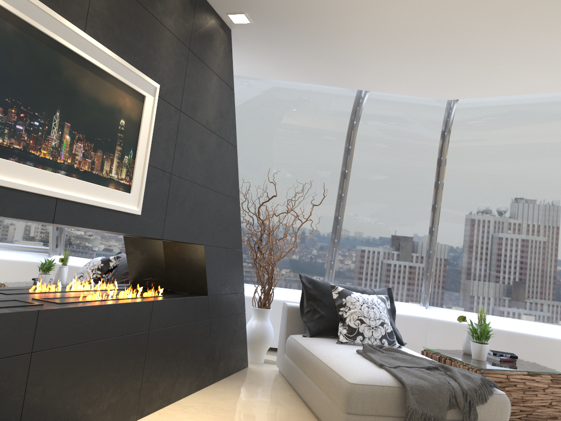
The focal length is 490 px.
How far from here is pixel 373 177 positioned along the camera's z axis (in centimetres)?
614

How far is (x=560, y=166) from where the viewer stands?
5.43m

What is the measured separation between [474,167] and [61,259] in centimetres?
482

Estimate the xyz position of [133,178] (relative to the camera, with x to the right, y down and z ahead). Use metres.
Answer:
(-0.85, -0.19, 2.82)

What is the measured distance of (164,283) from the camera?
3978 millimetres

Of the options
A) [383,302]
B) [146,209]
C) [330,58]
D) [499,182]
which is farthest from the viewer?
[499,182]

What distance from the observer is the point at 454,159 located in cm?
601

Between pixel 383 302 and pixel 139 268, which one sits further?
pixel 383 302

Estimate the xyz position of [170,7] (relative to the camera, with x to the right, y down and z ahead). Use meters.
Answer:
(-0.69, -1.27, 3.06)

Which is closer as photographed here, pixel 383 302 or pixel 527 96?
pixel 383 302

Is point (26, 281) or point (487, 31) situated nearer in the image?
point (26, 281)

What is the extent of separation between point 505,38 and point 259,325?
11.4ft

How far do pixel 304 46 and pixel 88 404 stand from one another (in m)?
3.08

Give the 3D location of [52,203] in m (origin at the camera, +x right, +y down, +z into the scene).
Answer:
(-1.06, -0.03, 2.26)

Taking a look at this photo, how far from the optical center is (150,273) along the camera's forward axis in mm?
3765

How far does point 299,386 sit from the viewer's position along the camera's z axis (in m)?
4.00

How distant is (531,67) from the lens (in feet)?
13.0

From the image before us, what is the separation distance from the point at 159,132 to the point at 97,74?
0.64 meters

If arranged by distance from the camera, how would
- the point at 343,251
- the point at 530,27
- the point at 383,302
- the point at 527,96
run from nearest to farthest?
the point at 530,27
the point at 383,302
the point at 527,96
the point at 343,251

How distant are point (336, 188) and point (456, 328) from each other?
2.20 metres

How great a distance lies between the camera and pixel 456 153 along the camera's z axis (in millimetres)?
5987

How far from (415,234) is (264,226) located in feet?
7.41

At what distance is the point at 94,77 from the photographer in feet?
8.05
